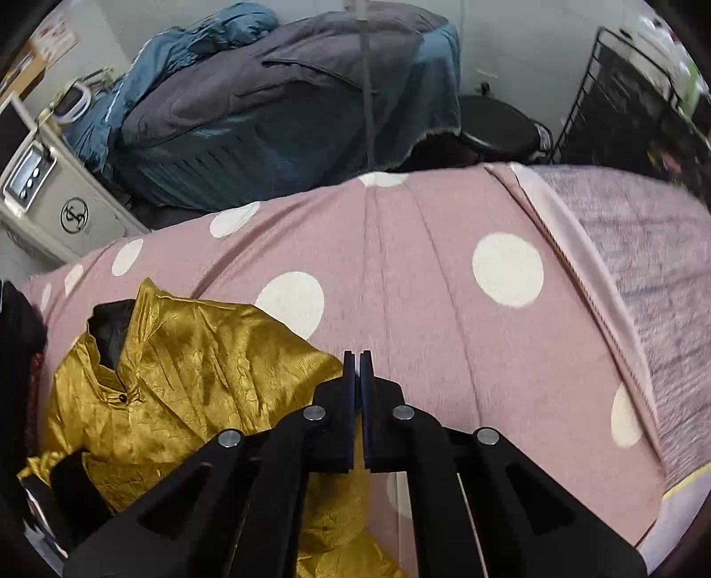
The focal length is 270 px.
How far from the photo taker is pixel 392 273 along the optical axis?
0.773 feet

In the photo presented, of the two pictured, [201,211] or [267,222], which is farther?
[201,211]

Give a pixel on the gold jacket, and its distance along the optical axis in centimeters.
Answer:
(187, 391), 17.9 centimeters

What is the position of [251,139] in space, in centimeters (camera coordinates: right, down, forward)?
(-27.2, -43.1, 60.7)

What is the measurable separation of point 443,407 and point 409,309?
84 millimetres

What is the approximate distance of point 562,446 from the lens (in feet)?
0.49

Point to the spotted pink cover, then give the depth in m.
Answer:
[422, 289], 0.225 m

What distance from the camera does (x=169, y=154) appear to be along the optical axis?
72.8 centimetres

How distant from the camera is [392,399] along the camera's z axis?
0.09m

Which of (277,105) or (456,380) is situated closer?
(456,380)

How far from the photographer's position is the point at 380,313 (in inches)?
8.84

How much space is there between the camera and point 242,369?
6.66 inches

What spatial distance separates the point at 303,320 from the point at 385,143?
498mm

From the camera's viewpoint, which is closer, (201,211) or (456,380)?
(456,380)

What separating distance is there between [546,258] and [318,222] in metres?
0.23

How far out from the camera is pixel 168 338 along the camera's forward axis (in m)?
0.19

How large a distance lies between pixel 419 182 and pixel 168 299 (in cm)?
28.0

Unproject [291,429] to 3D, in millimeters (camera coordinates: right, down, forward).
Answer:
(-18, 38, 72)

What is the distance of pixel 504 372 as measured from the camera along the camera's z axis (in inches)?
7.38
